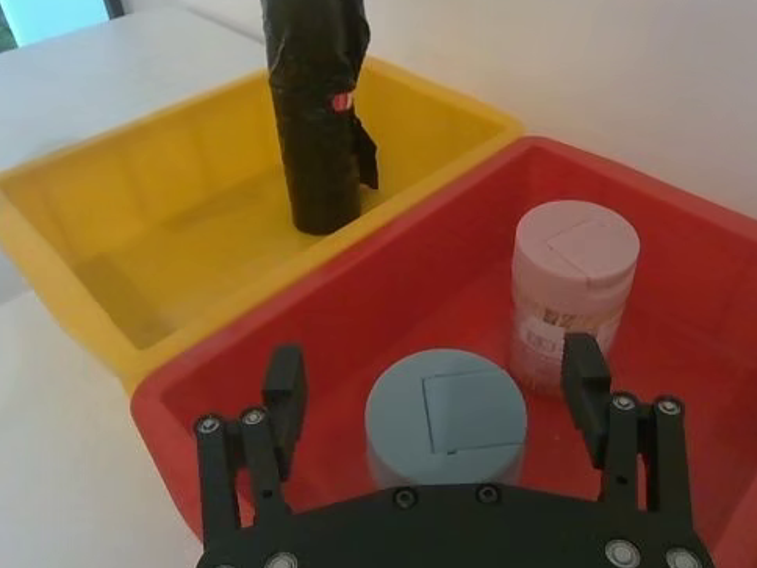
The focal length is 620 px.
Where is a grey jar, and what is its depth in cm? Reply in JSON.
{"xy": [444, 412], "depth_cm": 18.3}
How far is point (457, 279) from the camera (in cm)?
32.2
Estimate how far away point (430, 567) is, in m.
0.10
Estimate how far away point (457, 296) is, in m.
0.33
